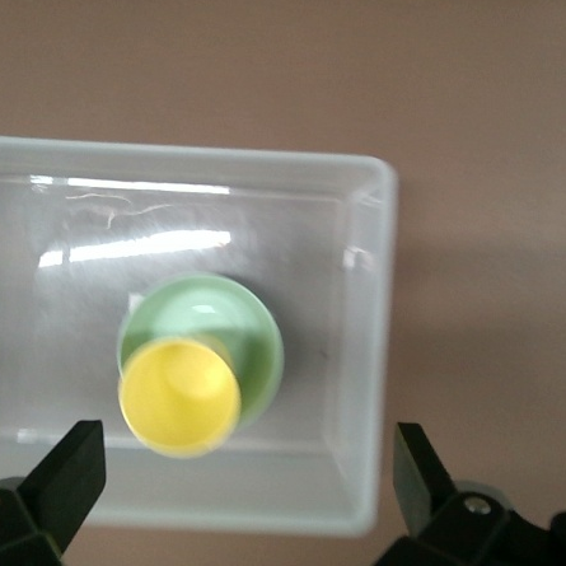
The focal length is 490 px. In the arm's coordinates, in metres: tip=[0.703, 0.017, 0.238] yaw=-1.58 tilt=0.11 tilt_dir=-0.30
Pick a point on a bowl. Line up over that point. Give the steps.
Bowl: pixel (246, 337)
Where the gripper would land: (259, 350)
Error right in the picture ≈ -0.010 m
Error up in the picture ≈ 0.008 m
Picture right, in the arm's axes = (cos(yaw), sin(yaw)) = (cos(-1.58), sin(-1.58)) = (-0.009, -1.000)
Picture up, in the arm's axes = (-sin(yaw), cos(yaw)) = (1.000, -0.009)
Move = error right × picture right + error up × picture up = -0.010 × (-0.009, -1.000) + 0.008 × (1.000, -0.009) = (0.008, 0.010) m
Goal = tip + move = (0.703, 0.017) + (0.008, 0.010) = (0.711, 0.027) m
Distance to move = √(0.008² + 0.010²) = 0.013 m
Lined up before the move (within 0.02 m)? 0.013 < 0.02, so yes
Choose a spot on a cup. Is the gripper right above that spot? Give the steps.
Cup: pixel (181, 397)
Where the gripper would land: (259, 350)
Error right in the picture ≈ -0.051 m
Error up in the picture ≈ -0.020 m
Picture right, in the arm's axes = (cos(yaw), sin(yaw)) = (cos(-1.58), sin(-1.58)) = (-0.009, -1.000)
Picture up, in the arm's axes = (-sin(yaw), cos(yaw)) = (1.000, -0.009)
Move = error right × picture right + error up × picture up = -0.051 × (-0.009, -1.000) + (-0.020) × (1.000, -0.009) = (-0.020, 0.051) m
Goal = tip + move = (0.703, 0.017) + (-0.020, 0.051) = (0.683, 0.068) m
Distance to move = √((-0.020)² + 0.051²) = 0.055 m
Lined up (within 0.02 m)? 0.055 ≥ 0.02, so no
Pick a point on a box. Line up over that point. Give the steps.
Box: pixel (374, 337)
Where the gripper would land: (259, 350)
Error right in the picture ≈ 0.076 m
Error up in the picture ≈ 0.017 m
Picture right, in the arm's axes = (cos(yaw), sin(yaw)) = (cos(-1.58), sin(-1.58)) = (-0.009, -1.000)
Picture up, in the arm's axes = (-sin(yaw), cos(yaw)) = (1.000, -0.009)
Move = error right × picture right + error up × picture up = 0.076 × (-0.009, -1.000) + 0.017 × (1.000, -0.009) = (0.016, -0.076) m
Goal = tip + move = (0.703, 0.017) + (0.016, -0.076) = (0.719, -0.059) m
Distance to move = √(0.016² + (-0.076)²) = 0.078 m
Lined up before the move (within 0.02 m)? 0.078 ≥ 0.02, so no
